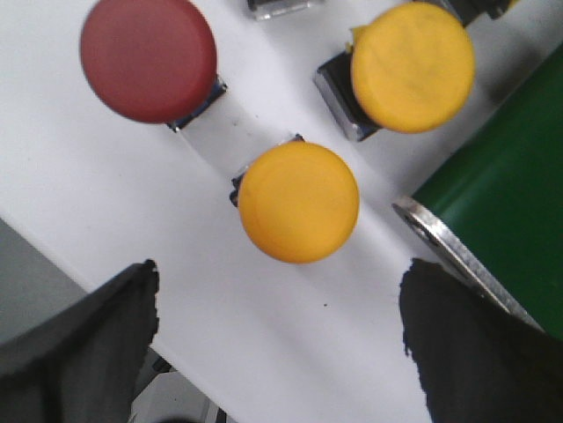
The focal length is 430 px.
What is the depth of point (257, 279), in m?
0.213
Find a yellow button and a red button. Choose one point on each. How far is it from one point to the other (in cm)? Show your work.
Yellow button: pixel (297, 193), depth ≈ 13.3 cm
Red button: pixel (147, 50), depth ≈ 12.3 cm
Gap in the image plane ≈ 5.9 cm
Depth gap = 13.3 - 12.3 = 1.0 cm
Straight-line distance = √(gap in the image plane² + depth gap²) = √(5.9² + 1.0²) = 6.0 cm
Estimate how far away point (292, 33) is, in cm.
20.1
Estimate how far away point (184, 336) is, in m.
0.213
